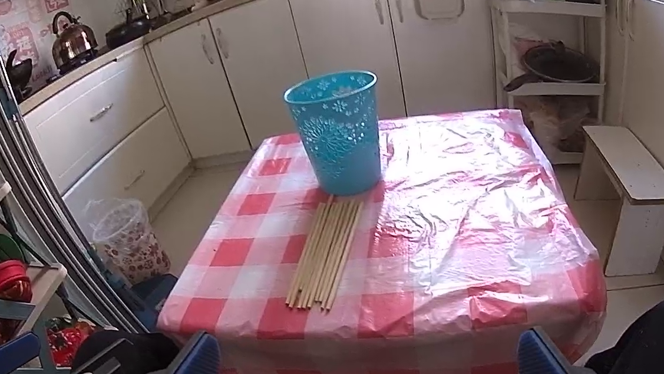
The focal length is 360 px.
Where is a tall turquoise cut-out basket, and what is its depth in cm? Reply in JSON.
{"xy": [333, 110], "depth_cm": 44.5}
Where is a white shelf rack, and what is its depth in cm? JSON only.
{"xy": [506, 6], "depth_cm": 85.5}
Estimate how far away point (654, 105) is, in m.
0.707
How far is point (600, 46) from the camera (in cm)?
90.0
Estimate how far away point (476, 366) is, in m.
0.350
